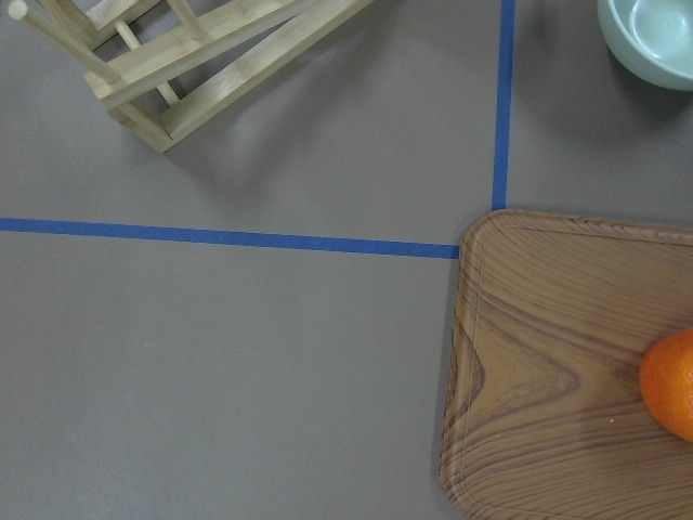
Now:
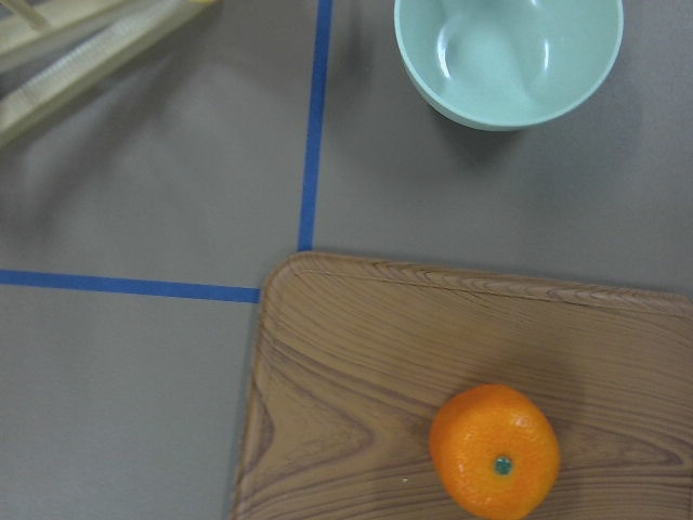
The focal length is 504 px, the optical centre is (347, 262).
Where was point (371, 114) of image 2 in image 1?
[559, 80]
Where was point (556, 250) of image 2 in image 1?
out of view
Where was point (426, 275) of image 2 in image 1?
[623, 229]
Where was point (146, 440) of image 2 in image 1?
[356, 386]
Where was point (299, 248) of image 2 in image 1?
[493, 207]
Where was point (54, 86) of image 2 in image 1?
[265, 59]
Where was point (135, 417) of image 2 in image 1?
[345, 365]
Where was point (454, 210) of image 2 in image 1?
[642, 169]
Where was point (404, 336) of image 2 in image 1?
[605, 286]
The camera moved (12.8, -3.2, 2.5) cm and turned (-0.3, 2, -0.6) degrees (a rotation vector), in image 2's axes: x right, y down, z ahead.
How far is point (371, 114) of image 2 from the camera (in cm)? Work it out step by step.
Match in image 1: (559, 80)
Lens distortion: small
With the camera's turn undone = (559, 80) rotated by (0.3, -2, 0.6) degrees = (541, 82)
Shift in x = 541 − 371 = 170 px
Pixels from centre = 541 − 347 = 194 px
Depth = (focal length × move right − pixels from centre × move ahead) ÷ shift = (504 × 12.8 − 194 × 2.5) ÷ 170 = (6451.2 − 485) ÷ 170 = 5966.2 ÷ 170 = 35.1 cm
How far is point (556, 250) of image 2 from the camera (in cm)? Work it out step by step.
Match in image 1: out of view, so can't triangulate
Estimated depth ≈ 34.1 cm
